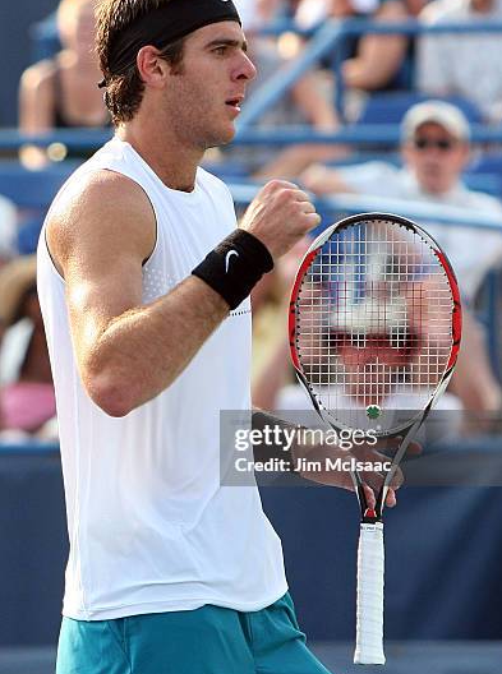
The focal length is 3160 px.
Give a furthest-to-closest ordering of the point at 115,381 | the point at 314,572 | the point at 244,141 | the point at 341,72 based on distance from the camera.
the point at 341,72 > the point at 244,141 > the point at 314,572 > the point at 115,381

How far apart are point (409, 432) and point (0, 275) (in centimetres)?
631

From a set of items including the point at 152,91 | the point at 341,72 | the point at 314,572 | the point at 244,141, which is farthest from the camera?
the point at 341,72

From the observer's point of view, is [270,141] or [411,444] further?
[270,141]

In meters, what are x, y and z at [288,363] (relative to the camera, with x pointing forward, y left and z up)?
(10.16, -0.12, -0.08)

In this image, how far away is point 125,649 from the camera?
5.30 metres

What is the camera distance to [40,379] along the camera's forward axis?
36.1 feet

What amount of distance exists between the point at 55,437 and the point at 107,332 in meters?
5.38

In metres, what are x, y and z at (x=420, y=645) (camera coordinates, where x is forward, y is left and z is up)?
(9.02, -0.48, -0.88)

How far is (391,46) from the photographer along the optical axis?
15758mm

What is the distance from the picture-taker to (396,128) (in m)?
13.8

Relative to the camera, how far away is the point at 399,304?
755 cm

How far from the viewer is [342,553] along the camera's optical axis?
9293 mm

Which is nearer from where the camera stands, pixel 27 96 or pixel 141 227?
pixel 141 227

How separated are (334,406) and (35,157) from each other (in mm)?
8231

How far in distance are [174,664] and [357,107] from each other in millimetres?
10861

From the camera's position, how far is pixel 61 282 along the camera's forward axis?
527 cm

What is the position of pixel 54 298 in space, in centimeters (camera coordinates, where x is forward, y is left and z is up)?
(532, 33, 7)

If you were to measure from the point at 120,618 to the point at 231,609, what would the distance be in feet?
0.75

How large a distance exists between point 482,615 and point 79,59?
6.11 metres

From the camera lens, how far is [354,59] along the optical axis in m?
16.4

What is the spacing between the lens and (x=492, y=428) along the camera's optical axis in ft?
31.8
